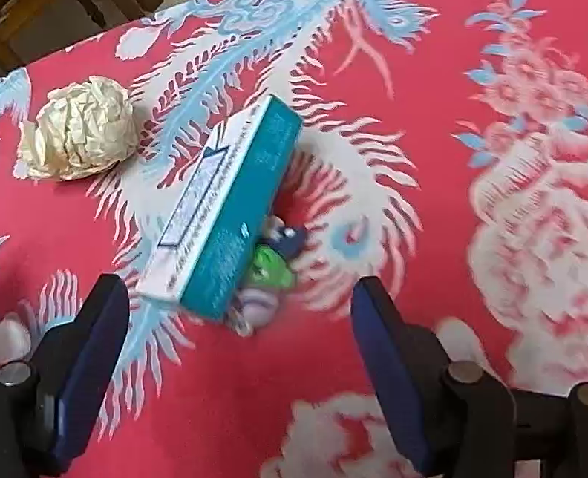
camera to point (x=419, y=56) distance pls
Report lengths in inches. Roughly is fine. approx. 9 inches
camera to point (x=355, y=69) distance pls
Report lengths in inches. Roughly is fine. approx. 9 inches
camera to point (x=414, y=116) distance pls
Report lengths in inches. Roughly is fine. approx. 8 inches
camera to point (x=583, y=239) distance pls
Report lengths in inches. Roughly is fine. approx. 6 inches
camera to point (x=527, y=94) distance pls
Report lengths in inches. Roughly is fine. approx. 7 inches
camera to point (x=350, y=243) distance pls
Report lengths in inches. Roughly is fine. approx. 7 inches
